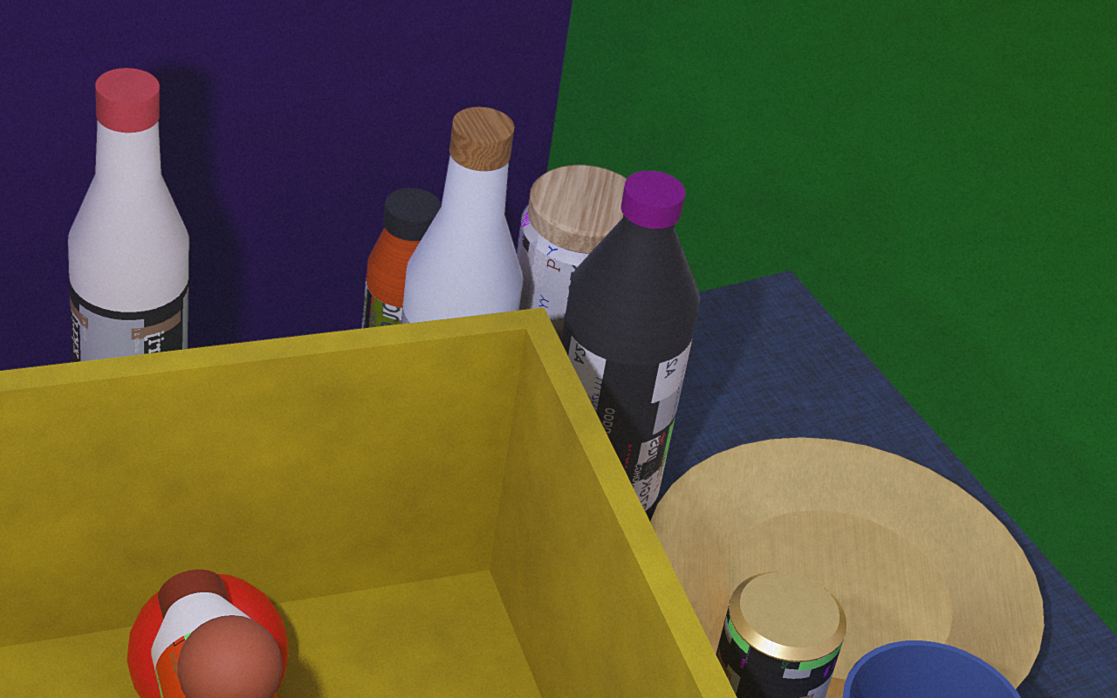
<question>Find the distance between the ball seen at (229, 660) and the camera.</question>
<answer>Close to 84.7 cm.</answer>
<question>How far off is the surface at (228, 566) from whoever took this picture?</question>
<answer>Its depth is about 104.1 cm.</answer>
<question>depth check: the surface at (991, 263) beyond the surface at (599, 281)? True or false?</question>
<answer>true</answer>
